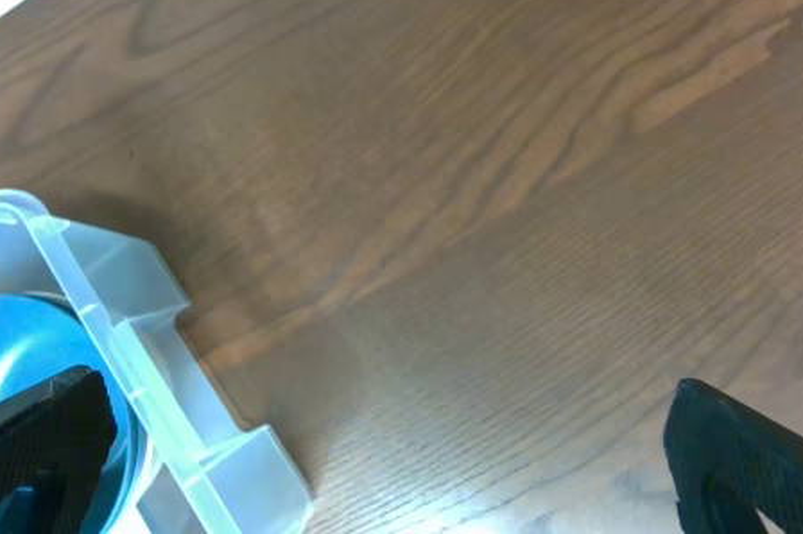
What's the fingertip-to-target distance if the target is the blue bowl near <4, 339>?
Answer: 0.394 meters
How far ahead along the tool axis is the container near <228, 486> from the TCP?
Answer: 0.154 meters
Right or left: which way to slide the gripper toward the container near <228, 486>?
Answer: left
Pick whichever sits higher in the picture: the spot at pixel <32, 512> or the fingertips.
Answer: the fingertips
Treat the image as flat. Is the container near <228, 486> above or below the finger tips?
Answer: below
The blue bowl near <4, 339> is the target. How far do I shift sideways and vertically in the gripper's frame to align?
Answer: left 0.257 meters, down 0.172 meters
